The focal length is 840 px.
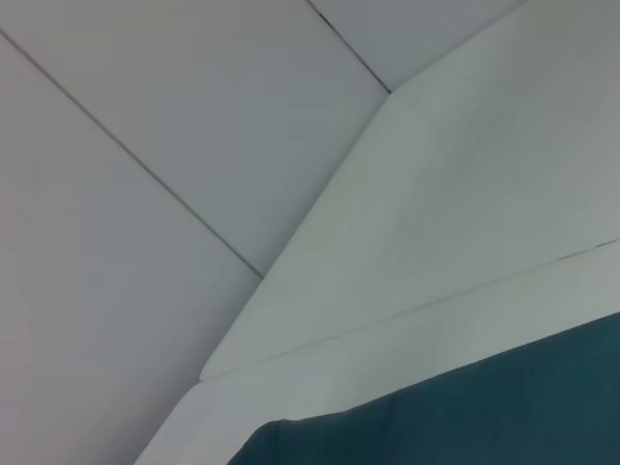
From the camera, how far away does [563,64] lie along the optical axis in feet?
2.789

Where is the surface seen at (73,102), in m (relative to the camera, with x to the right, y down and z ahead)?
(-0.292, -0.161, 1.071)

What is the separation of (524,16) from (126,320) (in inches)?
25.20

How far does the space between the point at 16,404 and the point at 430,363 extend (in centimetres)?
58.3

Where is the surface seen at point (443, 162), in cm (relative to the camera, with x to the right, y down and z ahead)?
(14.4, -7.5, 91.0)

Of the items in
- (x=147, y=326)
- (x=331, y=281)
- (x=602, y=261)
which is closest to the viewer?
(x=602, y=261)

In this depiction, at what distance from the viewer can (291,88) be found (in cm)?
122.9

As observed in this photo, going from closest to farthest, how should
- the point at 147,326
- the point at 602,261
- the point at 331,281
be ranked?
the point at 602,261 < the point at 331,281 < the point at 147,326

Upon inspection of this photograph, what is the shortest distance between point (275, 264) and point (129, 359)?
0.749ft

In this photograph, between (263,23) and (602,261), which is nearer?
(602,261)

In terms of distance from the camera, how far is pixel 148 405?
1.061 metres

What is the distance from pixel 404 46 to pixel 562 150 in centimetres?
59.9

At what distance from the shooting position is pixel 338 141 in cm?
125.5

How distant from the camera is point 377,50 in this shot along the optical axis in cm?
128.5

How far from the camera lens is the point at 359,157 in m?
1.223

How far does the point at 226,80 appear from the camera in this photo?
1.180m

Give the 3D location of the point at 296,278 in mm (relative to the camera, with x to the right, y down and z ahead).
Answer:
(-16, 56, 1018)

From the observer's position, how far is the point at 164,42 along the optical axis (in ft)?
3.749

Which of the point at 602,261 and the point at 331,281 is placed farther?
the point at 331,281

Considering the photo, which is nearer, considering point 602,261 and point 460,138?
point 602,261

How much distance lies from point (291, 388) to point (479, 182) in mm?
260

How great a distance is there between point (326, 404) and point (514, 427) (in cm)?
26.5

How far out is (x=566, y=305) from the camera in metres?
0.525
